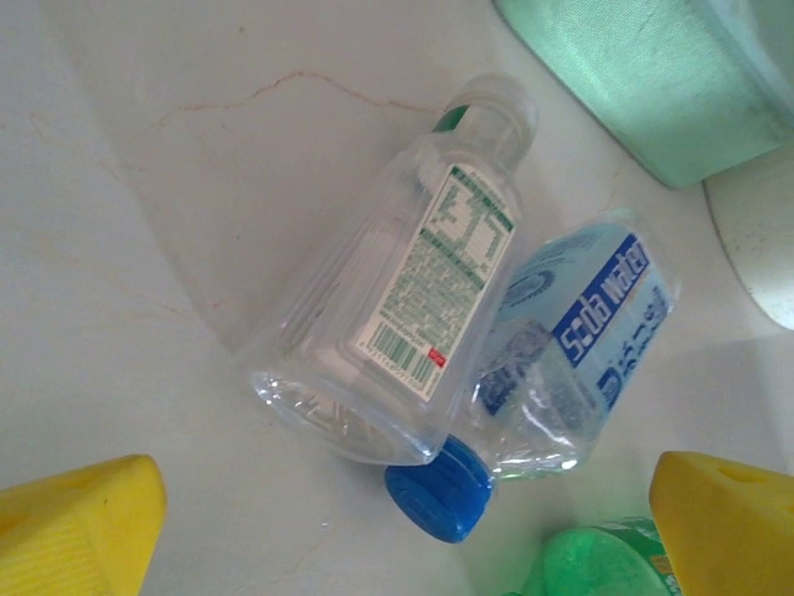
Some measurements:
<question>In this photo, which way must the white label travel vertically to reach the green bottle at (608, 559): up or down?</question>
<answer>down</answer>
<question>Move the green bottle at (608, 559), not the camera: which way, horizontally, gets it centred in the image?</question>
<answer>left</answer>
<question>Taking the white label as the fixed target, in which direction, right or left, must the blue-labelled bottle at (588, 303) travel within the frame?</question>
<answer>left</answer>
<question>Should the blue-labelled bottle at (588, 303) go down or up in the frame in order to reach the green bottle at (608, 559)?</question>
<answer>down</answer>
